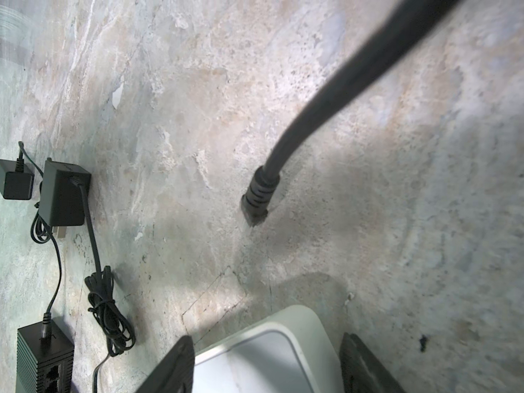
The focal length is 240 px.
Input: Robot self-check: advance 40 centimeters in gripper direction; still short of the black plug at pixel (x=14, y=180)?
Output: No.
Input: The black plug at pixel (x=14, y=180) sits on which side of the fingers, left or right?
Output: My answer: left.
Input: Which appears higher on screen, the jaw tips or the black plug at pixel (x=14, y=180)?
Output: The black plug at pixel (x=14, y=180) is higher in the shot.
